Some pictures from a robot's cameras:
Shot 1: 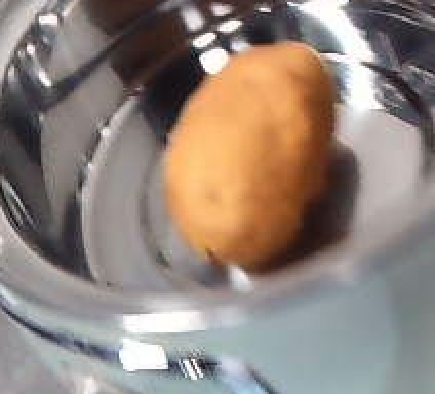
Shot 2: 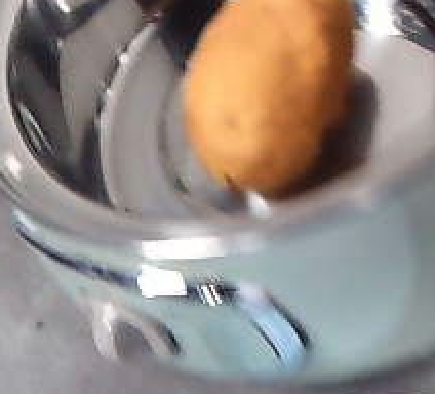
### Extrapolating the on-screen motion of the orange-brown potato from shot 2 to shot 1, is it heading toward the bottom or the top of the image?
the bottom

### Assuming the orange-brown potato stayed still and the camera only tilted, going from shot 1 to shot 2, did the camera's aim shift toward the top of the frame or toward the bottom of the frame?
toward the bottom of the frame

